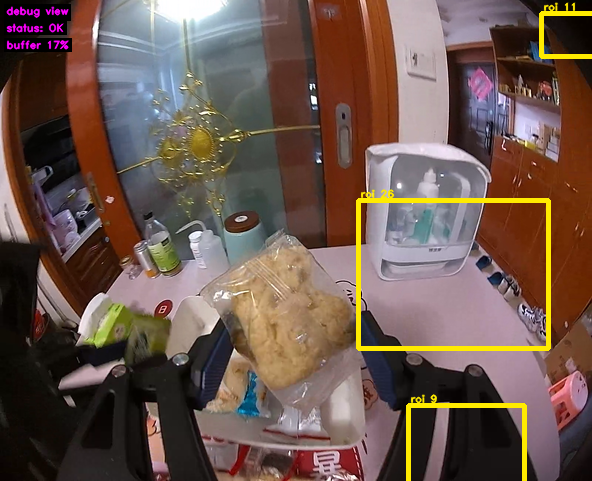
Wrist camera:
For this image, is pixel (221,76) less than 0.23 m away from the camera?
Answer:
no
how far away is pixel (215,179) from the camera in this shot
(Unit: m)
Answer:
0.540 m
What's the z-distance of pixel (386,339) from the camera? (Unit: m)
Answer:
0.087 m
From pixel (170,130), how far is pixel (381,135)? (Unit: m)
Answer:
0.528 m
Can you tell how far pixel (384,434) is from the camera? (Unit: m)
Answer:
0.239 m
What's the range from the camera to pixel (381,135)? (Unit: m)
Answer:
0.452 m
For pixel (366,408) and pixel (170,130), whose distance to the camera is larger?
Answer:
pixel (170,130)
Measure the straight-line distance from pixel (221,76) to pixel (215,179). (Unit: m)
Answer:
0.274 m
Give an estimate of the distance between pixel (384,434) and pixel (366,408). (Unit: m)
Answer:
0.056 m
